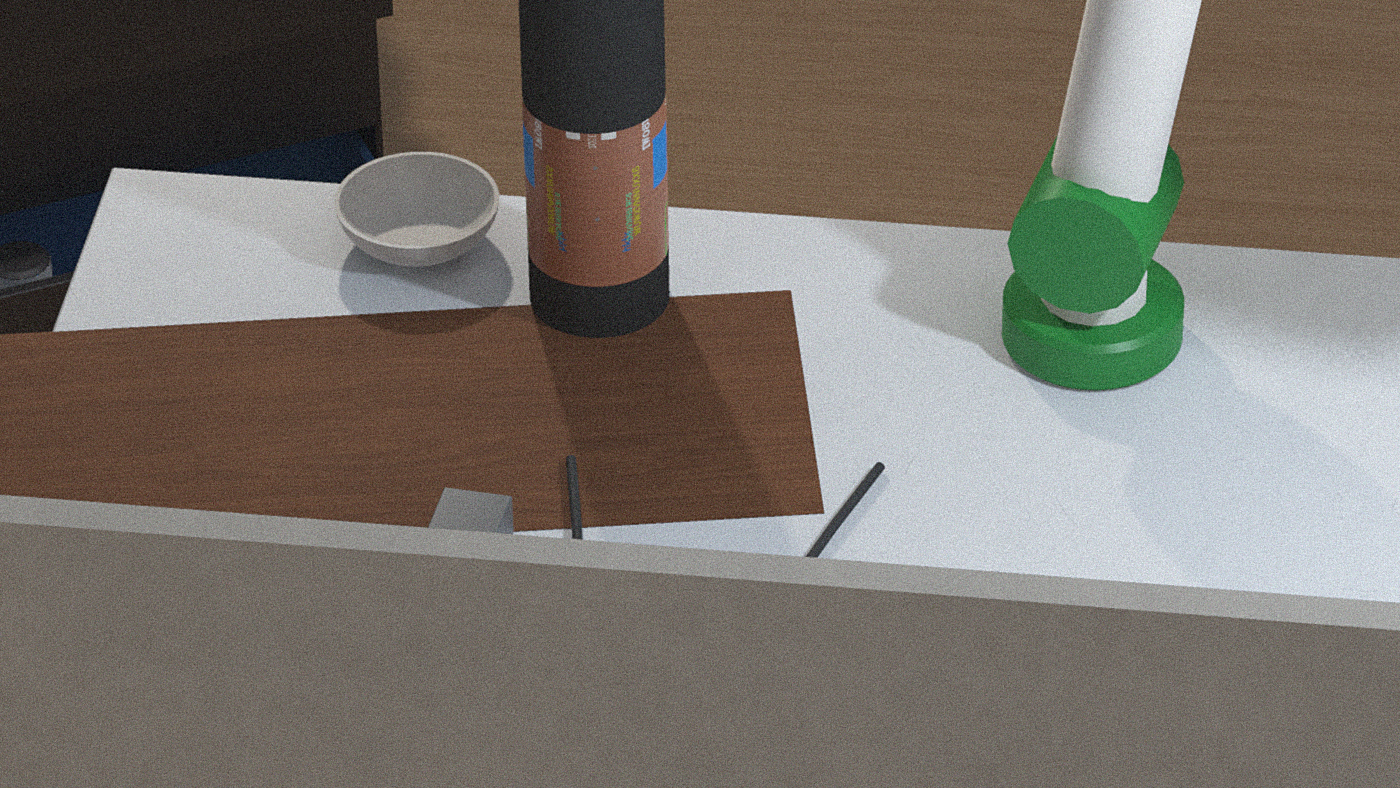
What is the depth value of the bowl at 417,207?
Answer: Roughly 3.82 m from the viewpoint.
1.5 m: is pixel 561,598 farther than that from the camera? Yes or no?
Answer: yes
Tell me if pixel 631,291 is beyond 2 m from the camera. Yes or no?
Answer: yes
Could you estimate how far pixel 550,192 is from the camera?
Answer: 3.66 m from the camera.
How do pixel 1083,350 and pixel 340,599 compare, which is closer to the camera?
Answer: Pixel 340,599 is in front.
